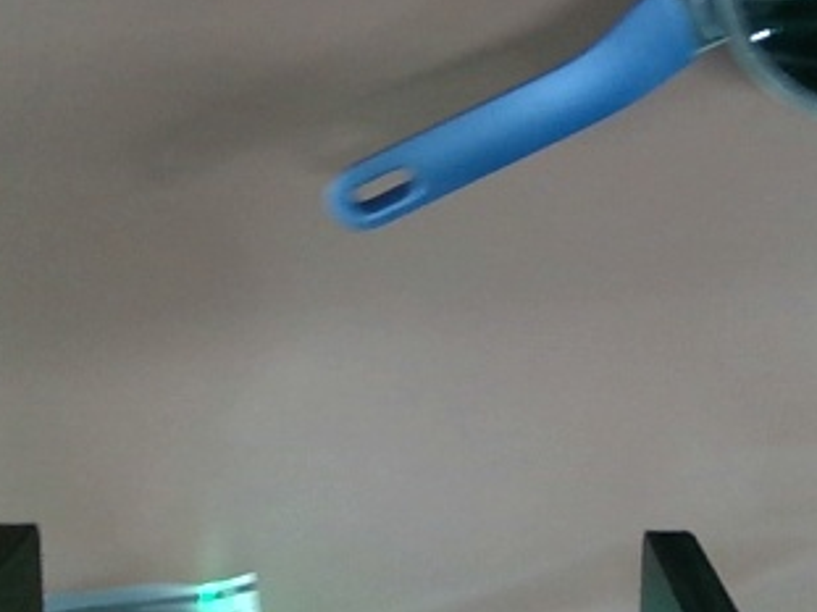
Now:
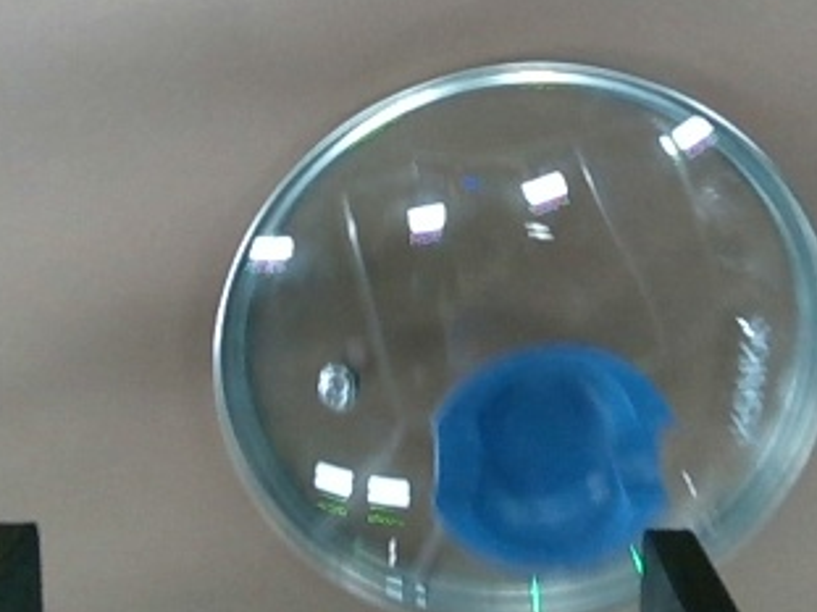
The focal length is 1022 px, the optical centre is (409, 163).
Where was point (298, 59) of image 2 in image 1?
out of view
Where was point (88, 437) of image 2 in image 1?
out of view
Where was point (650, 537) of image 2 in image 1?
on the gripper
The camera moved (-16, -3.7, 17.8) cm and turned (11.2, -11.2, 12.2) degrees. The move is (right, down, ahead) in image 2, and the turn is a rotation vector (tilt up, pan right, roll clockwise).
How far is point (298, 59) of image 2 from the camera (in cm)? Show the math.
Same point in image 1: out of view, so can't triangulate
Depth by eye ≈ 26.2 cm
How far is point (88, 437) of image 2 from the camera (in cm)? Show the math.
Same point in image 1: out of view, so can't triangulate
Depth by eye ≈ 29.0 cm
